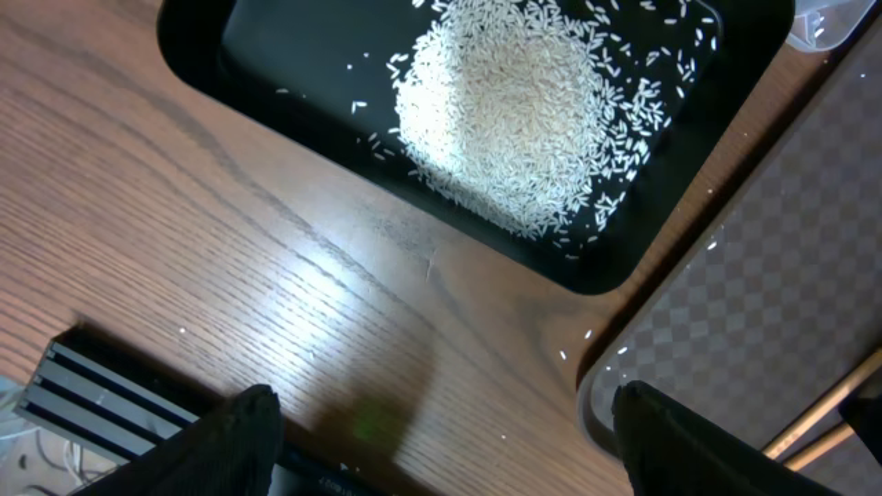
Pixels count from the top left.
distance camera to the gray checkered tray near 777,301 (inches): 11.6
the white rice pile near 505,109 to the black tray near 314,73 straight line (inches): 4.3
